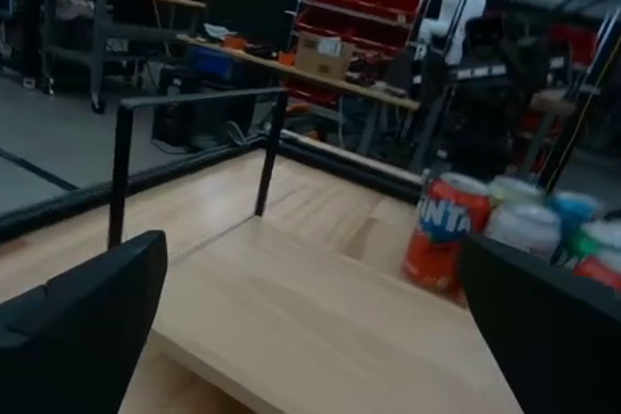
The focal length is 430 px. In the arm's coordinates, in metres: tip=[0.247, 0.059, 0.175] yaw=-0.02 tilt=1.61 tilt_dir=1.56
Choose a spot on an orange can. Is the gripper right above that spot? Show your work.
Orange can: at (453, 210)
Going straight down, the gripper lands: below the image
Offset right in the image ≈ 0.192 m
Offset up in the image ≈ 0.311 m
Image right, in the arm's axes = (cos(yaw), sin(yaw)) = (cos(-0.02), sin(-0.02)) = (1.000, -0.020)
Image up, in the arm's axes = (-sin(yaw), cos(yaw)) = (0.020, 1.000)
Move = offset right * image right + offset up * image up = 0.192 * (1.000, -0.020) + 0.311 * (0.020, 1.000) = (0.198, 0.307) m
Goal = tip + move = (0.247, 0.059) + (0.198, 0.307) = (0.445, 0.366) m
Distance to move = sqrt(0.198^2 + 0.307^2) = 0.365 m
Lined up (within 0.02 m)? 0.365 >= 0.02, so no
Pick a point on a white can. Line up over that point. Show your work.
White can: at (523, 226)
Going straight down, the gripper lands: below the image
Offset right in the image ≈ 0.245 m
Offset up in the image ≈ 0.275 m
Image right, in the arm's axes = (cos(yaw), sin(yaw)) = (cos(-0.02), sin(-0.02)) = (1.000, -0.020)
Image up, in the arm's axes = (-sin(yaw), cos(yaw)) = (0.020, 1.000)
Move = offset right * image right + offset up * image up = 0.245 * (1.000, -0.020) + 0.275 * (0.020, 1.000) = (0.251, 0.270) m
Goal = tip + move = (0.247, 0.059) + (0.251, 0.270) = (0.498, 0.329) m
Distance to move = sqrt(0.251^2 + 0.270^2) = 0.369 m
Lined up before moving (within 0.02 m)? 0.369 >= 0.02, so no
